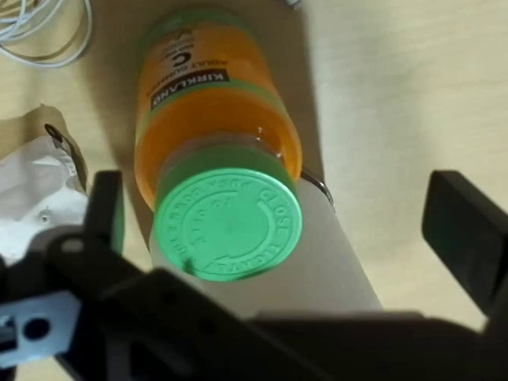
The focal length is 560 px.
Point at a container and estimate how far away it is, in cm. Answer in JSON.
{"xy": [218, 146], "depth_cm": 26.1}
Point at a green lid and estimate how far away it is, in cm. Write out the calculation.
Position in the image: (228, 211)
Endpoints: (155, 212), (300, 212)
Apparent size = 300 - 155 = 145 px
True size ≈ 6.7 cm
Depth = focal length · true size / apparent size = 560 · 6.7 / 145 = 25.9 cm
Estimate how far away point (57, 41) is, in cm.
40.6
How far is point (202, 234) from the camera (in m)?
0.26
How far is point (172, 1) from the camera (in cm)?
39.5
